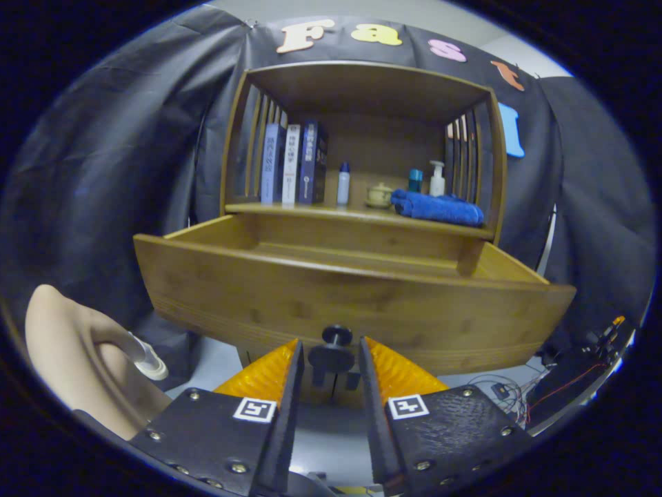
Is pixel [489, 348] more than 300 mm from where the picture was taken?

no

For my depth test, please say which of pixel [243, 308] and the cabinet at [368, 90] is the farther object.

the cabinet at [368, 90]

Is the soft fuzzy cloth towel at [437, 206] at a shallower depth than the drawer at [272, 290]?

no

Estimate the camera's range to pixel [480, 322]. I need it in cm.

16.4 cm

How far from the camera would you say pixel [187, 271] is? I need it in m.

0.207 m

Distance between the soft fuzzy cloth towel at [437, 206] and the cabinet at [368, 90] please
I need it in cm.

40.6 cm

